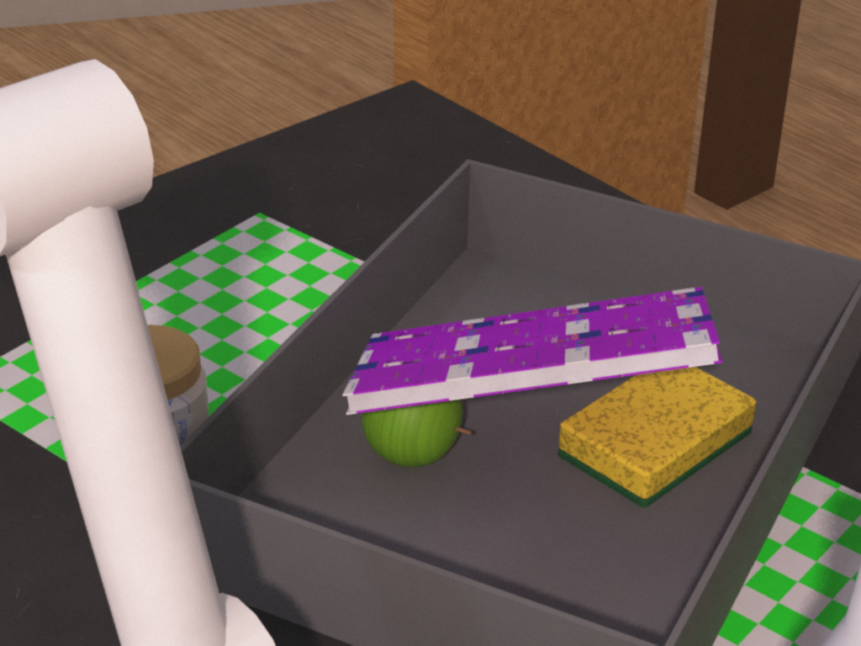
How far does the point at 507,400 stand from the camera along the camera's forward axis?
3.656ft

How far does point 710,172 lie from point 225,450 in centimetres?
184.5

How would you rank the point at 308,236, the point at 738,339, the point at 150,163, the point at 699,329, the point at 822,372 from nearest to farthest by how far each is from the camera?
the point at 150,163 → the point at 699,329 → the point at 822,372 → the point at 738,339 → the point at 308,236

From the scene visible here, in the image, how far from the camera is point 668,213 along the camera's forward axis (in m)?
1.175

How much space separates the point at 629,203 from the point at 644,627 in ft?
1.142

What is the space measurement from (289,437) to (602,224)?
0.284 meters

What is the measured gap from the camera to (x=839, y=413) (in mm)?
1115

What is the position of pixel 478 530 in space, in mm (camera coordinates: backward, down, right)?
(-1009, 123, 29)

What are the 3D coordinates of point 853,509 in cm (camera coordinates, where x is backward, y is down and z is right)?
(-103.5, 11.3, 25.7)

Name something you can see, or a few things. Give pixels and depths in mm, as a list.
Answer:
- book (534, 350): 970 mm

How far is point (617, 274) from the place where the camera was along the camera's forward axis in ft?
4.000

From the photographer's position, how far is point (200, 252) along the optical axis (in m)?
1.263

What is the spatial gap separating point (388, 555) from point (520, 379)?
0.125 meters

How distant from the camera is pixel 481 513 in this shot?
1.022 m

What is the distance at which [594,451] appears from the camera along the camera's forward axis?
1039 mm

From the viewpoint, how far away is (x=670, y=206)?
256.3cm

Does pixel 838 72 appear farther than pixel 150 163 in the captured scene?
Yes

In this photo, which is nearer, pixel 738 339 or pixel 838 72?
pixel 738 339
